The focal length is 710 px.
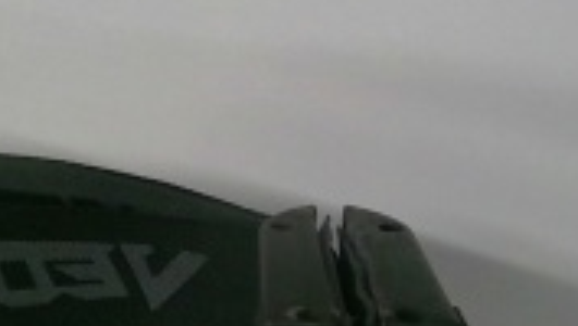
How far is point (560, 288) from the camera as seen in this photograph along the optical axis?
0.161 meters

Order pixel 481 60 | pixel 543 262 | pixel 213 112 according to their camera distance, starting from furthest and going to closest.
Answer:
pixel 213 112 → pixel 481 60 → pixel 543 262

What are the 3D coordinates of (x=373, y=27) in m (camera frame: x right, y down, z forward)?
(0.026, -0.041, 0.221)

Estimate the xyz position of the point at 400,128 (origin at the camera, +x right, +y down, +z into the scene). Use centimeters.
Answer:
(3.0, -0.9, 19.8)

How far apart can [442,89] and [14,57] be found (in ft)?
0.556

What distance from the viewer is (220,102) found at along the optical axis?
0.227m

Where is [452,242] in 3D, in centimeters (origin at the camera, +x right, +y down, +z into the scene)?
(4.0, 2.0, 17.6)

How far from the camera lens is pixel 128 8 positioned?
26.7 cm

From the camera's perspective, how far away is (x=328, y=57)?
0.221m

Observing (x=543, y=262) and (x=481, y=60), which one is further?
(x=481, y=60)

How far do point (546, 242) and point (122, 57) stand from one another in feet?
0.519

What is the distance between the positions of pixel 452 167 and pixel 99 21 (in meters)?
0.151

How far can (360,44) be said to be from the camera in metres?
0.219

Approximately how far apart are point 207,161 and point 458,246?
0.266 feet

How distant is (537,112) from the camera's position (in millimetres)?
186

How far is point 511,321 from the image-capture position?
0.527ft

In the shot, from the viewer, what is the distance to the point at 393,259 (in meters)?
0.090

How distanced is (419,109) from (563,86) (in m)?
0.037

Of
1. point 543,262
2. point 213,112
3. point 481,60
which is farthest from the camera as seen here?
point 213,112

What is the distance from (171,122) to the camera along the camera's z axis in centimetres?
22.9

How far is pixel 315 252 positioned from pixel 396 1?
14.6cm
